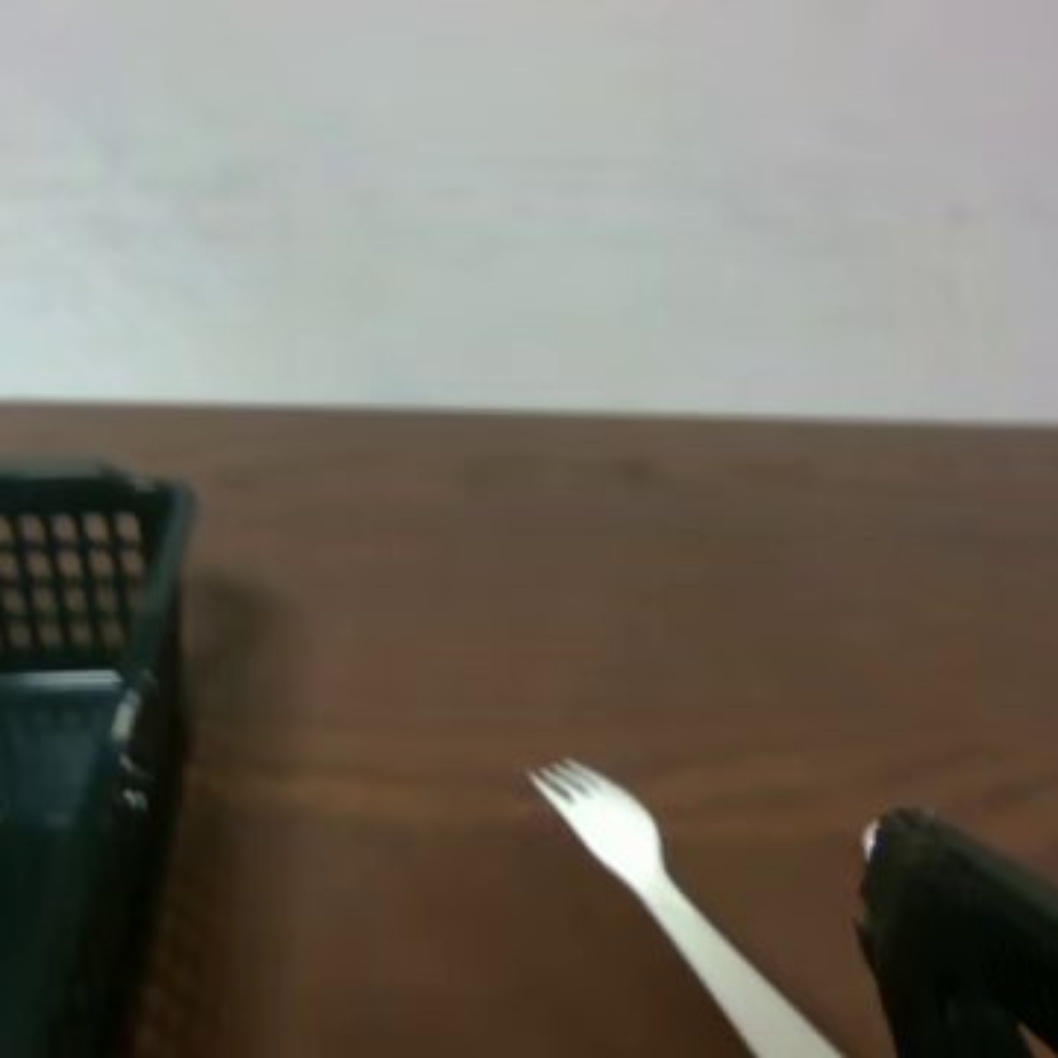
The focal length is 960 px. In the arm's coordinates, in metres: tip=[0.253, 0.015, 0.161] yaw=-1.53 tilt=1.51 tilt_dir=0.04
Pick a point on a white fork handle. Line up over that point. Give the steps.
White fork handle: at (747, 1003)
Going straight down, the gripper lands: below the image
Error right in the image ≈ 0.084 m
Error up in the image ≈ 0.105 m
Image right, in the arm's axes = (cos(yaw), sin(yaw)) = (cos(-1.53), sin(-1.53)) = (0.041, -0.999)
Image up, in the arm's axes = (-sin(yaw), cos(yaw)) = (0.999, 0.041)
Move = error right × image right + error up × image up = 0.084 × (0.041, -0.999) + 0.105 × (0.999, 0.041) = (0.108, -0.080) m
New position = tip + move = (0.253, 0.015) + (0.108, -0.080) = (0.361, -0.065) m
Length of the move = √(0.108² + (-0.080)²) = 0.134 m
Already lined up (within 0.02 m)? 0.134 ≥ 0.02, so no
